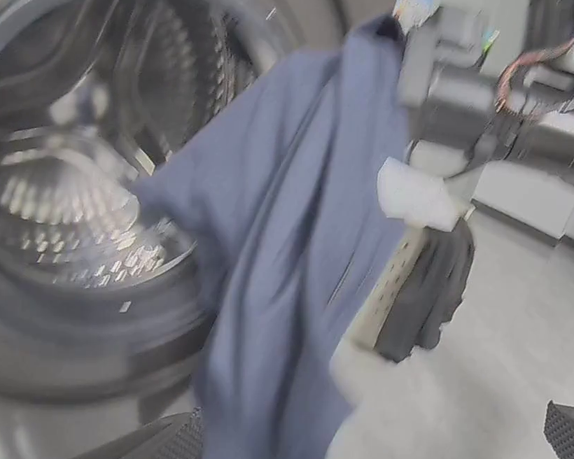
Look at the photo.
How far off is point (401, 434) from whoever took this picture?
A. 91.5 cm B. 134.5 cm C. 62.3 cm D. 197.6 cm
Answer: C
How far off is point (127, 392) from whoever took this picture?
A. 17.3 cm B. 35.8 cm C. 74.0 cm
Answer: B
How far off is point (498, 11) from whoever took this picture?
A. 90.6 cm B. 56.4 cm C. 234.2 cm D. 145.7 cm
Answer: D
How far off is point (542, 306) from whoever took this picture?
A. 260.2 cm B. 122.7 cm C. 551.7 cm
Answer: B
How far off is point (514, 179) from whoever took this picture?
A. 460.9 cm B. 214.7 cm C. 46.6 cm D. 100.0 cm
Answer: B
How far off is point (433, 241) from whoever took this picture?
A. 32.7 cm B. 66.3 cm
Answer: B
